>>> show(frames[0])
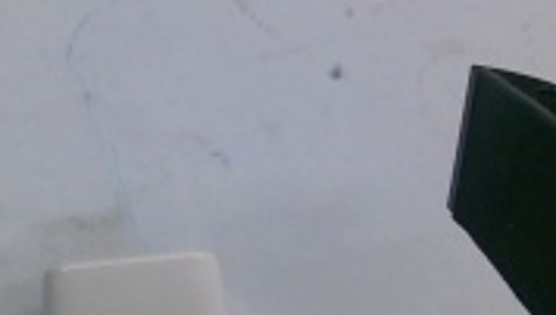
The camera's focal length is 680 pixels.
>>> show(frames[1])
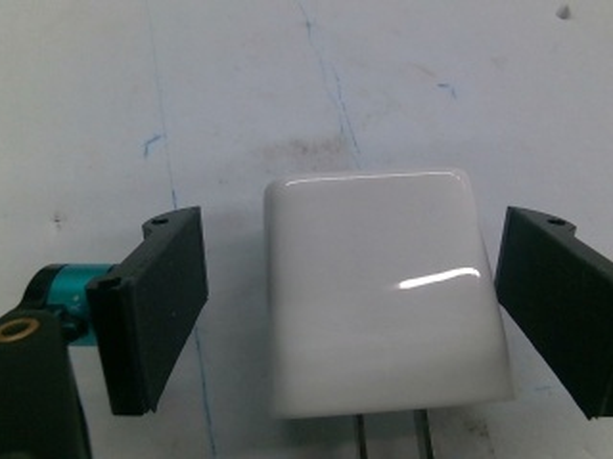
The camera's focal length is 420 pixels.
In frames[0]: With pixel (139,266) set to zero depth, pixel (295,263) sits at four centimetres.
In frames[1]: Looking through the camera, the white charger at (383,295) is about eight centimetres away.
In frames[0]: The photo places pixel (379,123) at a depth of twenty-five centimetres.
